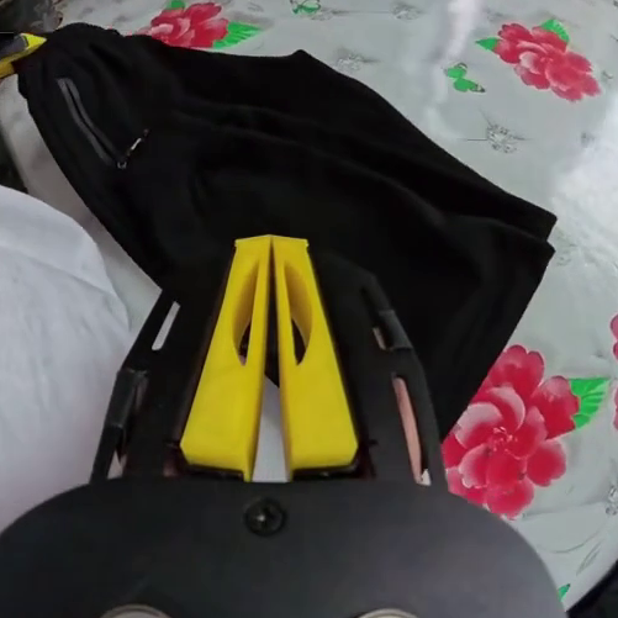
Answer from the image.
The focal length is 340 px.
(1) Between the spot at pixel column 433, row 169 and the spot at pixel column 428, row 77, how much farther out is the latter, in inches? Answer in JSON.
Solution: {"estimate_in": 2.1}
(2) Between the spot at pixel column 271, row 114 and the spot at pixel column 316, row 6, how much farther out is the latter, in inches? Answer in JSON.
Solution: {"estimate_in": 2.9}
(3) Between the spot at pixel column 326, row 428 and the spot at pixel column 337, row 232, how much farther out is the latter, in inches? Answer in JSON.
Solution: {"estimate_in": 9.3}
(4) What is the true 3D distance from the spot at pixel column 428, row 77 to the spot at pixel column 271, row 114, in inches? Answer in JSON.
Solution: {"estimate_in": 8.1}
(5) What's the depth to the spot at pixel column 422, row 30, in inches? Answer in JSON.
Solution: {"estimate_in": 14.5}
